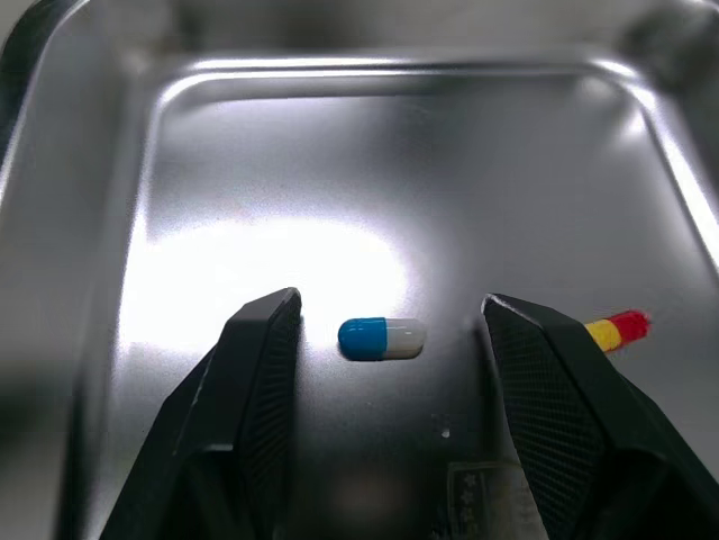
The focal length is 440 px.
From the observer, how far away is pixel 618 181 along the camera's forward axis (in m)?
0.133

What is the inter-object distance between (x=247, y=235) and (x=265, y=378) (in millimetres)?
50

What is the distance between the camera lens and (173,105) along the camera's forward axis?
129 millimetres

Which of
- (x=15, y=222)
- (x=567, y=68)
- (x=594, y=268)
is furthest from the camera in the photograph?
(x=567, y=68)

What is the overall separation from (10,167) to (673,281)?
0.168 metres

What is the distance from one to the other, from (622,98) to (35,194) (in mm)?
172

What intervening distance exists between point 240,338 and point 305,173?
59 millimetres

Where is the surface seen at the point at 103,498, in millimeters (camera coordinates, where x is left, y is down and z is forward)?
(52, 45, 87)

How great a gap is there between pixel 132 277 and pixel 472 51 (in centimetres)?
12.1

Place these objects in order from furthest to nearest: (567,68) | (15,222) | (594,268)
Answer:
(567,68) > (594,268) > (15,222)

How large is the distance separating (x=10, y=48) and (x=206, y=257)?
71 mm

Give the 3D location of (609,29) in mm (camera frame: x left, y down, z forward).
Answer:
(-80, -78, 137)

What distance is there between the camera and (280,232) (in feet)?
0.376

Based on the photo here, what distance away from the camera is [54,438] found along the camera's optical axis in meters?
0.089

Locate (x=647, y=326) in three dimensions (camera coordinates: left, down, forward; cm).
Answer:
(-7.4, 1.3, 11.1)

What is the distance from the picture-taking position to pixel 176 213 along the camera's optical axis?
115mm

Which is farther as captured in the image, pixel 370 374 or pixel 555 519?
pixel 370 374

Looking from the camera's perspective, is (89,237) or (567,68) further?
(567,68)

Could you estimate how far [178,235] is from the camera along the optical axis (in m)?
0.112

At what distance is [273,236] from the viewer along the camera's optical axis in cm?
11.4

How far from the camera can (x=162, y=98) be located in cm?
12.8

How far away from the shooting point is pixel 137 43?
0.398 ft
